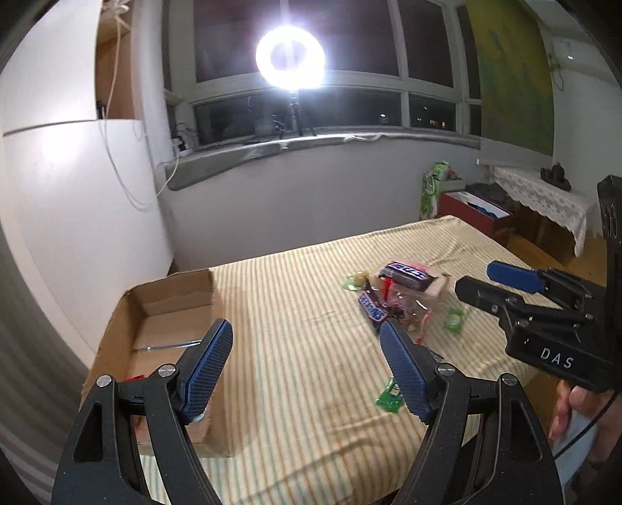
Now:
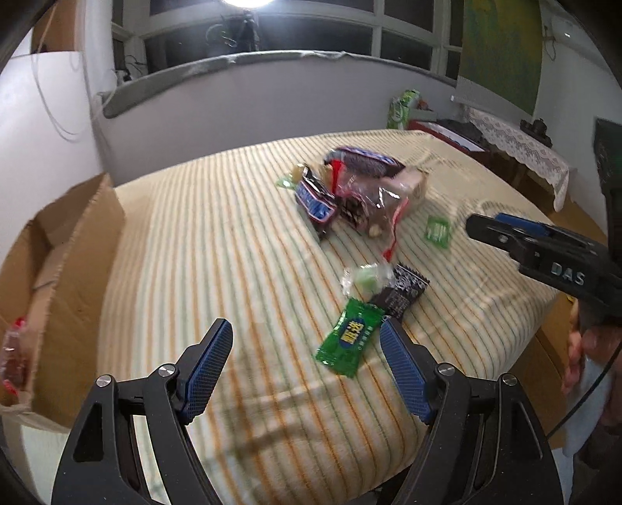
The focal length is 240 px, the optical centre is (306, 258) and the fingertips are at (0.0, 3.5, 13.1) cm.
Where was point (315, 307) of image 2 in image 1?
[375, 376]
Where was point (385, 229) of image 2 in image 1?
[417, 327]
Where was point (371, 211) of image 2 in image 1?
[409, 316]
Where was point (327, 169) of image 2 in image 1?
[380, 280]
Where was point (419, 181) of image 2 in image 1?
[443, 286]
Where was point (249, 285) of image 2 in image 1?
[335, 363]
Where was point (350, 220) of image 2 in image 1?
[396, 320]
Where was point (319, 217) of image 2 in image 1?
[376, 318]
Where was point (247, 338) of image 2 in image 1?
[336, 394]
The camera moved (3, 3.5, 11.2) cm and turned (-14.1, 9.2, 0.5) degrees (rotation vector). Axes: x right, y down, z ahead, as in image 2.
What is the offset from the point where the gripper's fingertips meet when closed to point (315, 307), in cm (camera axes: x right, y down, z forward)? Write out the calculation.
In image 1: (375, 376)
Lens distortion: too large to triangulate
Depth by eye ≈ 14.8 cm
Right of the camera = (x - centre x) · depth / focal length = (315 - 306) · 14.8 / 240 = 0.6 cm
Down from the camera = (y - centre y) · depth / focal length = (307 - 258) · 14.8 / 240 = 3.0 cm
Offset = (right, down, depth) - fingertips = (0.6, 3.0, 14.8) - (0.0, 3.5, 13.1) = (0.6, -0.5, 1.7) cm
If I closed now, would that point be between the fingertips? no
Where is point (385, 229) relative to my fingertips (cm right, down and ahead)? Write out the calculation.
In image 1: (417, 327)
Lens distortion: too large to triangulate
Depth by eye ≈ 16.9 cm
Right of the camera ≈ 5.8 cm
Down from the camera ≈ -2.1 cm
Offset = (right, down, depth) - fingertips = (5.8, -2.1, 16.9) - (0.0, 3.5, 13.1) = (5.8, -5.6, 3.8) cm
If I closed now, would that point be between the fingertips? no
